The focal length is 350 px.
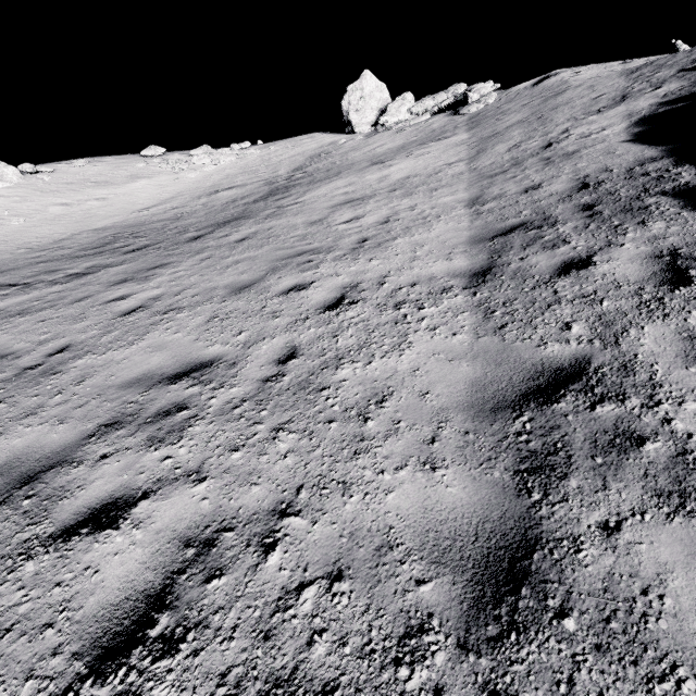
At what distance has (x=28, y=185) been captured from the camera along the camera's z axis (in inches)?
753

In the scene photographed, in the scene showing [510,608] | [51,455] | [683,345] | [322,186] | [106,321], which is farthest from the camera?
[322,186]

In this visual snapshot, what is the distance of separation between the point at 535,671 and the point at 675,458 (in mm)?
1686

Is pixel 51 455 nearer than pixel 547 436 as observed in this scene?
No

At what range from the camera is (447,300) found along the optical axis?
4785mm

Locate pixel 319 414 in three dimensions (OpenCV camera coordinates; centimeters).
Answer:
(-28, 65, 340)

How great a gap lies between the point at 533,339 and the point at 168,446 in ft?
12.6

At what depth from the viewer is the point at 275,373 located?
4086 millimetres

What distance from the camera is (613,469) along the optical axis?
238 centimetres

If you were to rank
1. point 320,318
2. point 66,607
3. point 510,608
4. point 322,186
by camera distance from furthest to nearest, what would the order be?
point 322,186
point 320,318
point 66,607
point 510,608

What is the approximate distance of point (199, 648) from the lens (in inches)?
76.2

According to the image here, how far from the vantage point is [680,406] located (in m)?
2.67

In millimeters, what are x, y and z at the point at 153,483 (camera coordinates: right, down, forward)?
(-1665, 1161, 2984)

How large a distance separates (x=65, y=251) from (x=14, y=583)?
13497 millimetres

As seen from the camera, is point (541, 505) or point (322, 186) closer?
point (541, 505)

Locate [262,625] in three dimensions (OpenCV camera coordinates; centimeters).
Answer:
(-49, 158, 198)

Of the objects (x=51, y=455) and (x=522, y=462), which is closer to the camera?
(x=522, y=462)

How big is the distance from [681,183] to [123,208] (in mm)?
21177

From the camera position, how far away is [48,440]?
371 cm

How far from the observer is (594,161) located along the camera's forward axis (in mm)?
8023

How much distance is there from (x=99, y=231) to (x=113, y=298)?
33.0 feet

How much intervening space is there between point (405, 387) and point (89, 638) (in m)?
2.88

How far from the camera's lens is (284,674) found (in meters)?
1.79
